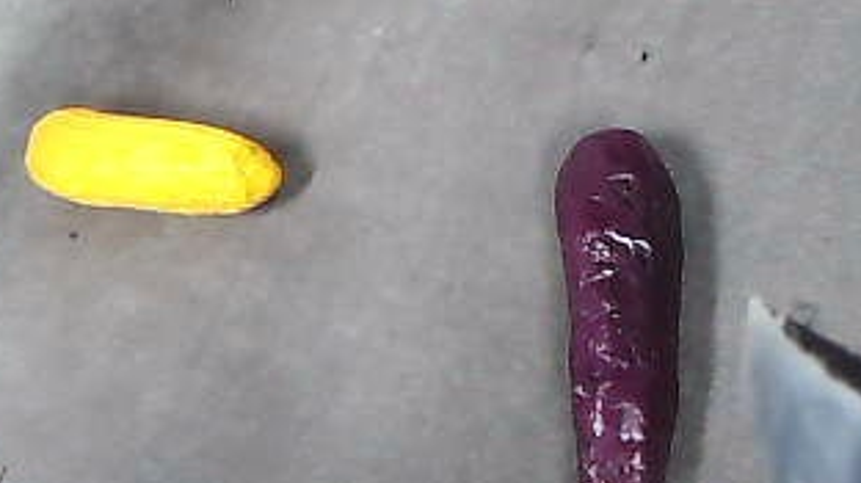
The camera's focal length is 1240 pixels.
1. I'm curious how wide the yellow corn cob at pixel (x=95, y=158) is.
40 mm
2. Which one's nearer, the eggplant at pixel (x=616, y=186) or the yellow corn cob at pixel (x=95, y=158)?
the eggplant
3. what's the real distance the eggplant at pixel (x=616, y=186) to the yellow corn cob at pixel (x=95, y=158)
235 mm
